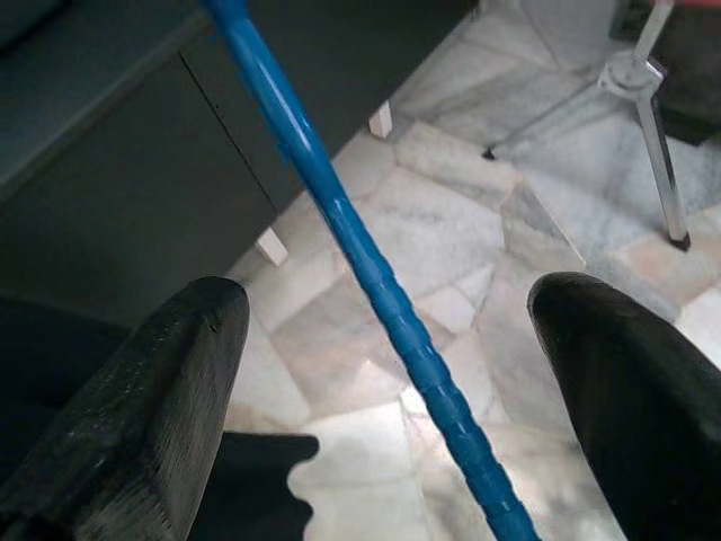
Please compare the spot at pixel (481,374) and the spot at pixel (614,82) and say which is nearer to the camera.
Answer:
the spot at pixel (614,82)
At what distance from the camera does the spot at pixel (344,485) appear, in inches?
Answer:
about 30.2 in
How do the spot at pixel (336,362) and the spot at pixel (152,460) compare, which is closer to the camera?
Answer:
the spot at pixel (152,460)
